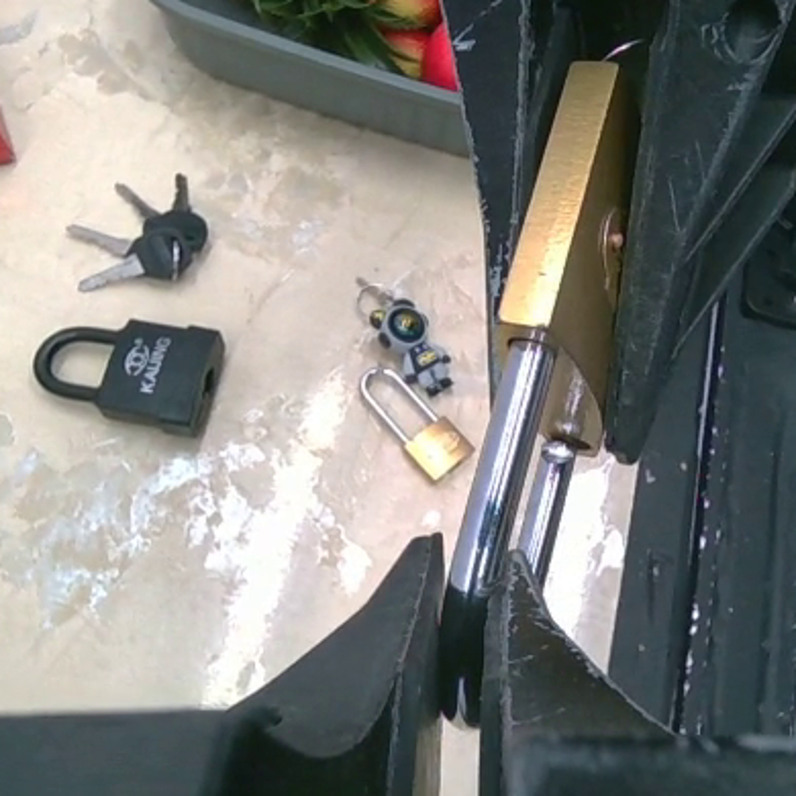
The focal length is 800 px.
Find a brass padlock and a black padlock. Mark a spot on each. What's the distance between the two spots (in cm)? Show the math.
Brass padlock: pixel (439, 450), depth: about 43.0 cm
Black padlock: pixel (162, 372), depth: about 39.8 cm
Gap across the image: about 14.2 cm
Depth gap = 43.0 - 39.8 = 3.2 cm
Straight-line distance = sqrt(gap across the image^2 + depth gap^2) = sqrt(14.2^2 + 3.2^2) = 14.6 cm
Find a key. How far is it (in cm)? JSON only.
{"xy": [158, 256], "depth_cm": 43.4}
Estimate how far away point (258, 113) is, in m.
0.507
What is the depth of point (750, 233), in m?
0.173
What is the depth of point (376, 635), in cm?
9.7
